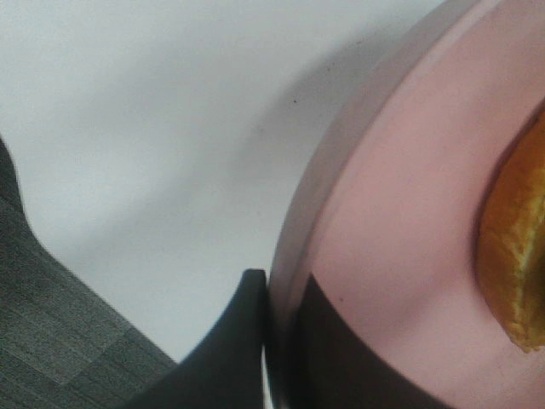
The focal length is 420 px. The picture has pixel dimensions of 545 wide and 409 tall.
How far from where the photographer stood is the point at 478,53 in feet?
0.354

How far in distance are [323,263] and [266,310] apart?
0.067 ft

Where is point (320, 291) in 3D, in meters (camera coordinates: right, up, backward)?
(0.012, -0.025, -0.102)

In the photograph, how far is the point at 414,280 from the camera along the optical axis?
0.434ft

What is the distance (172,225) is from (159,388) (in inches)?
6.25

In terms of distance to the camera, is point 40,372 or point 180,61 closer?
point 180,61

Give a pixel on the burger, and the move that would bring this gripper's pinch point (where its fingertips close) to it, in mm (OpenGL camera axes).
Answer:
[515, 256], offset (74, 10, -11)

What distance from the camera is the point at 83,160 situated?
7.65 inches

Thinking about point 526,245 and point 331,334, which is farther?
point 526,245

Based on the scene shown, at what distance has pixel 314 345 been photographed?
0.079 m

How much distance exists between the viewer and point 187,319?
237 mm

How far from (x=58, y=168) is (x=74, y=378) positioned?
40.50 inches

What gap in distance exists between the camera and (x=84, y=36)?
0.181m

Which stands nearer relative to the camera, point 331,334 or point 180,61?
point 331,334

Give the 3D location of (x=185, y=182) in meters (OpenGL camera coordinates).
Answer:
(-0.044, 0.003, -0.214)

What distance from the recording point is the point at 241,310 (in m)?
0.092

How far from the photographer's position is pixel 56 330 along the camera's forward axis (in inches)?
38.34

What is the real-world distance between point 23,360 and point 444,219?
3.637 ft
